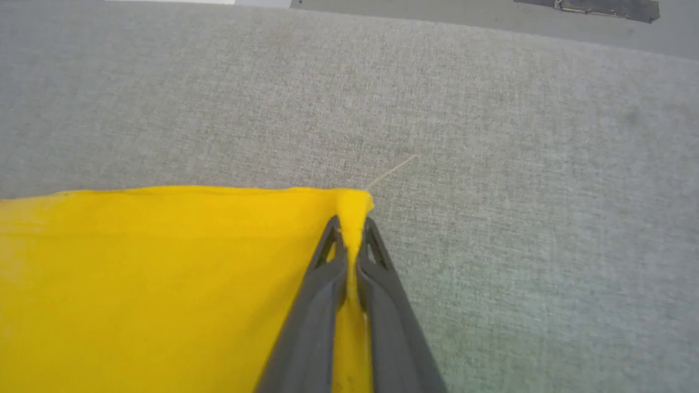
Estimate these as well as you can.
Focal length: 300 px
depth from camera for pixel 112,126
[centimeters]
Close to 12.7 cm.
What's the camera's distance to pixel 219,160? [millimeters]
Around 118 mm.
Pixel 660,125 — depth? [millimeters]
Approximately 118 mm.
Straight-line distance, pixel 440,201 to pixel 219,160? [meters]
Straight line: 0.087 m.
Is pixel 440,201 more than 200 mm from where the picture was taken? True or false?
False
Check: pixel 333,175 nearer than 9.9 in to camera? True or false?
True
